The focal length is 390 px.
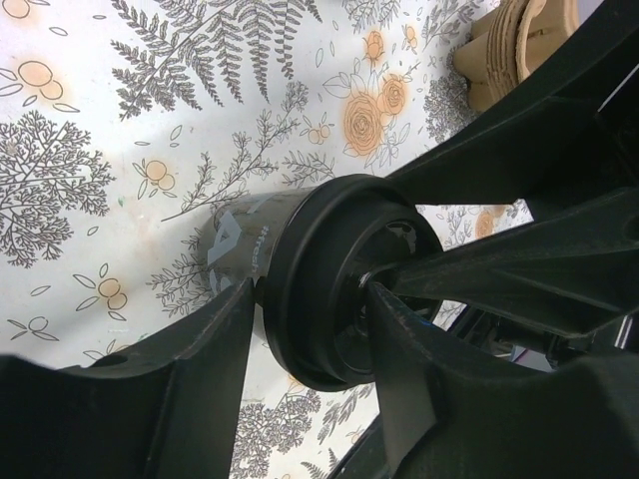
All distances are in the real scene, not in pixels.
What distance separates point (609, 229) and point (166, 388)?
12.5 cm

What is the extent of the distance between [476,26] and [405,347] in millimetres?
366

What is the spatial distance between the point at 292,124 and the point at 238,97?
0.129 feet

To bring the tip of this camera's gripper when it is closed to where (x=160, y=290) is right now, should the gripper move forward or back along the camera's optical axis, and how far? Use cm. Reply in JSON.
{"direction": "forward", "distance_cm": 5.3}

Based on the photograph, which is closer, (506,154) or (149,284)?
(506,154)

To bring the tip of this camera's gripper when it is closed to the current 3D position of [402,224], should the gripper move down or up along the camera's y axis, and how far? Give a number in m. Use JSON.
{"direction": "up", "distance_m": 0.026}

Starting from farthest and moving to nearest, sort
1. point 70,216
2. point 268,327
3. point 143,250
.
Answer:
point 143,250 > point 70,216 > point 268,327

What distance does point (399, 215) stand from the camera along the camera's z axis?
0.498 ft

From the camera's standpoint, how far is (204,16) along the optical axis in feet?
0.649

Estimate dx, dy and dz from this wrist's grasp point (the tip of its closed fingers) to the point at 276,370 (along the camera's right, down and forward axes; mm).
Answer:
(-22, 67, 112)

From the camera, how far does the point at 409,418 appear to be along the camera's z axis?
0.267ft

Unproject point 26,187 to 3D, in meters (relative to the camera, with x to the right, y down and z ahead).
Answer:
(-0.118, -0.023, 0.160)

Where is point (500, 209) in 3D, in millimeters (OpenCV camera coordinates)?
(217, -39, 447)

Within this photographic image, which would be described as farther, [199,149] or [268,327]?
[199,149]

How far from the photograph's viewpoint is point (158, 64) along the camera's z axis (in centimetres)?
18.7

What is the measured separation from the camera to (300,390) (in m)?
0.279

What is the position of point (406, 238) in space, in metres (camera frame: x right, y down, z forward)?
(0.039, -0.002, 0.161)

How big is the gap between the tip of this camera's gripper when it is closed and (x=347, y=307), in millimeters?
17

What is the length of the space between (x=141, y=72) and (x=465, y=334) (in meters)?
0.392

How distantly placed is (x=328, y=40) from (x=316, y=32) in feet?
0.037

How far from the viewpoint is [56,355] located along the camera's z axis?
6.91 inches

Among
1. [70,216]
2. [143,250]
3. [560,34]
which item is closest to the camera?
[70,216]

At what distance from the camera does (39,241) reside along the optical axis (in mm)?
166

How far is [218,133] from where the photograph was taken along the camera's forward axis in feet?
0.693

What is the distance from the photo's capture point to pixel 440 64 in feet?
1.096

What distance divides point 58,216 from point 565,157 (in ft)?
0.721
